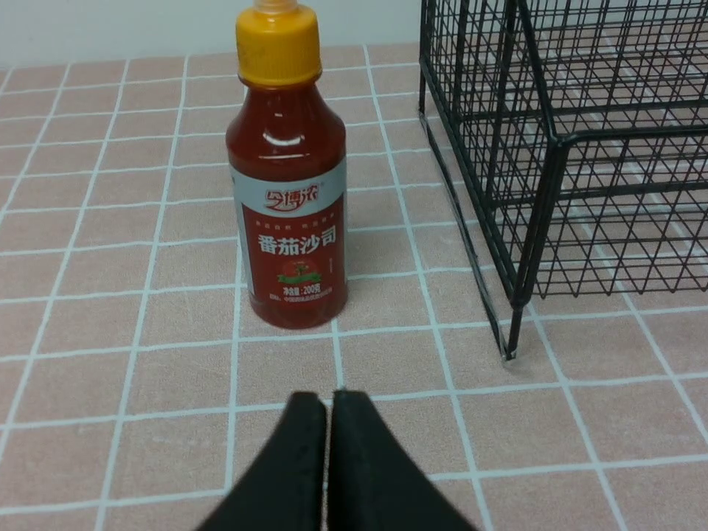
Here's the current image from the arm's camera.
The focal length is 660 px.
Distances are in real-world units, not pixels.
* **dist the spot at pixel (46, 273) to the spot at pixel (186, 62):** 257 mm
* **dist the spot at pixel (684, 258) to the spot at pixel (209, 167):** 284 mm
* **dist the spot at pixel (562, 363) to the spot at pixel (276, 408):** 132 mm
